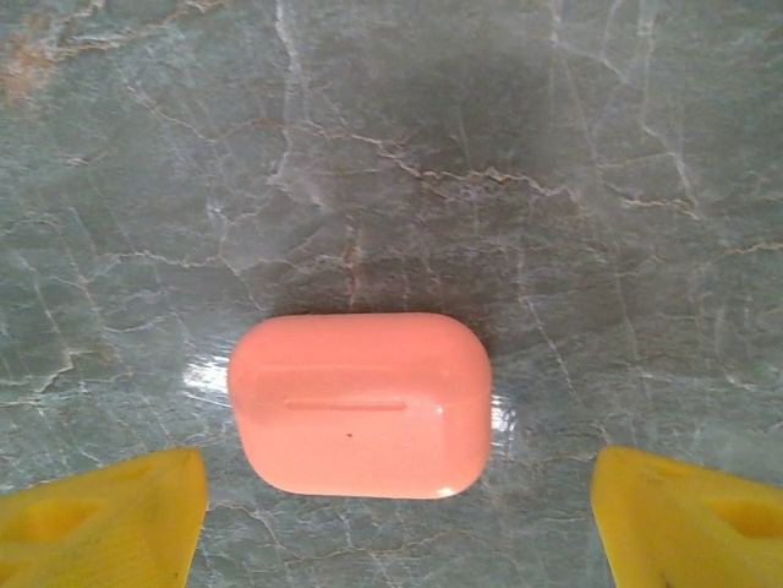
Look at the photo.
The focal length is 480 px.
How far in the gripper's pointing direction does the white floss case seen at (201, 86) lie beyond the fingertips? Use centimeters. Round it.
Not in this picture.
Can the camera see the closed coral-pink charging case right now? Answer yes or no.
Yes.
